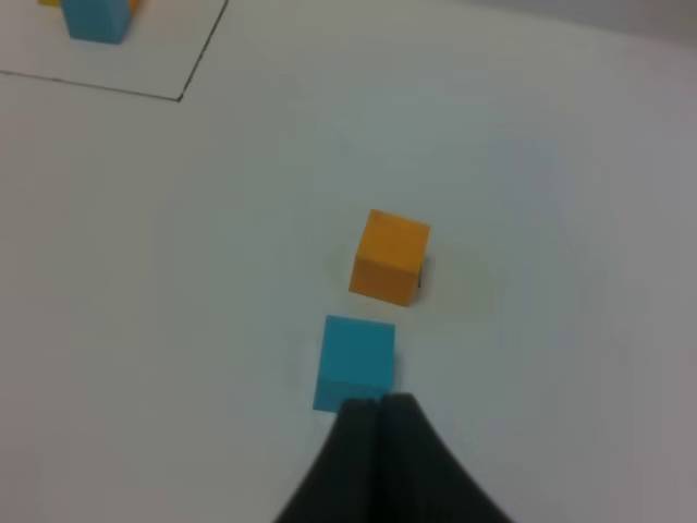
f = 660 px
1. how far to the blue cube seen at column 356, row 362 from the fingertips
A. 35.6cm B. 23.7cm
B. 23.7cm
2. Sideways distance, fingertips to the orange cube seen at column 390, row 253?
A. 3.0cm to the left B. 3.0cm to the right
B. 3.0cm to the right
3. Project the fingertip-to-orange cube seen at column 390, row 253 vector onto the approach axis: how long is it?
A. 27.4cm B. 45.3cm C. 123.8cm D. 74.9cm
A. 27.4cm
